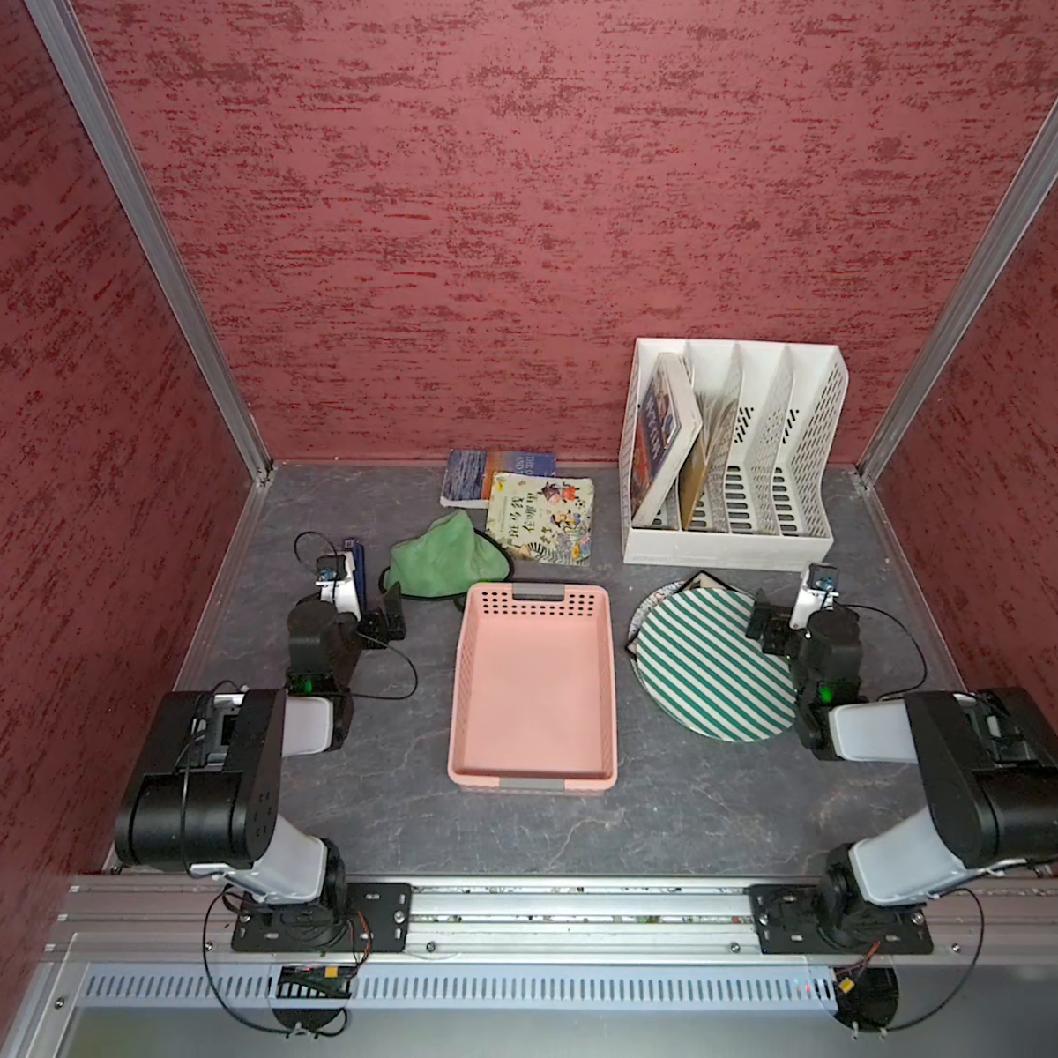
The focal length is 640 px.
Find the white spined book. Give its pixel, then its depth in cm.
(670, 425), 95.5 cm
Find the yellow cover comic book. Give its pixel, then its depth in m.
(707, 458), 0.922 m
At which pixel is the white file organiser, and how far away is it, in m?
(730, 454), 1.052 m
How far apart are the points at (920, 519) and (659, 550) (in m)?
0.48
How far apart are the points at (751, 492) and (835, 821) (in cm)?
57.0
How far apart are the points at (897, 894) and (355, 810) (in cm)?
62.4
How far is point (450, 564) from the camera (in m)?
1.04
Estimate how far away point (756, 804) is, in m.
0.85
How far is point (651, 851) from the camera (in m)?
0.81
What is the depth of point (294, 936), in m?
0.69
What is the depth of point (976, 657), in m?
0.98
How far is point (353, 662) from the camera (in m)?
0.81
